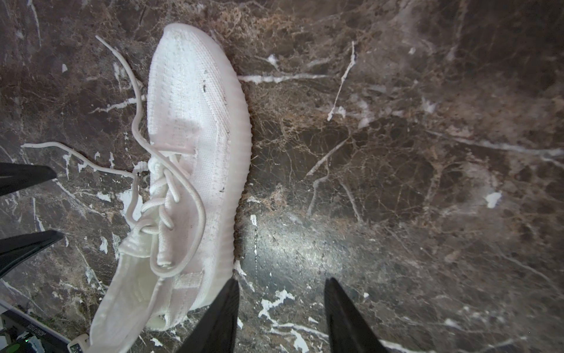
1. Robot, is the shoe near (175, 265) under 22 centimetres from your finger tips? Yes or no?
yes
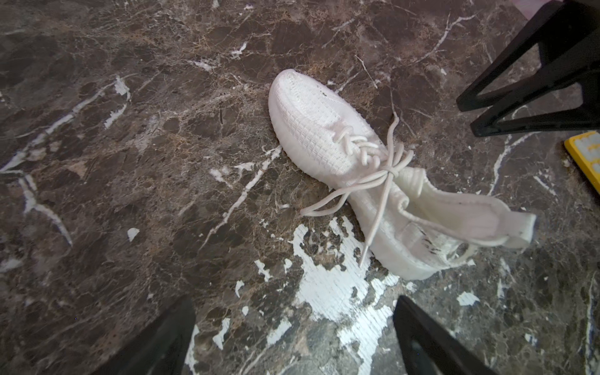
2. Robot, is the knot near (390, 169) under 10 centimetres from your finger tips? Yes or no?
no
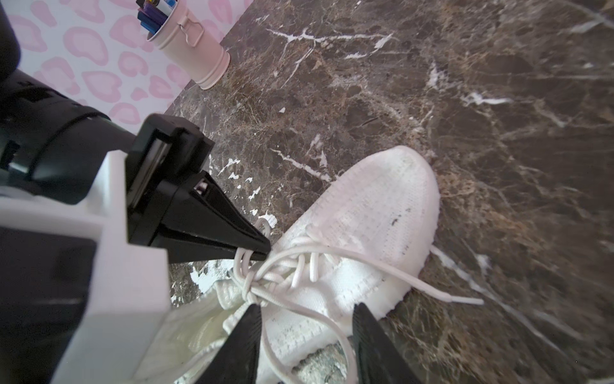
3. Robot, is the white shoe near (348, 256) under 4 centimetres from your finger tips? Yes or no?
no
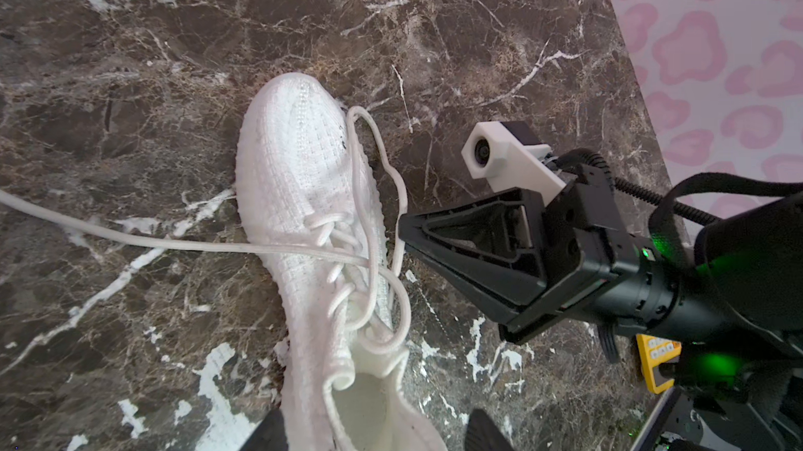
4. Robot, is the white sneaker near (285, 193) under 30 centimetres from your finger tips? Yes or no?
yes
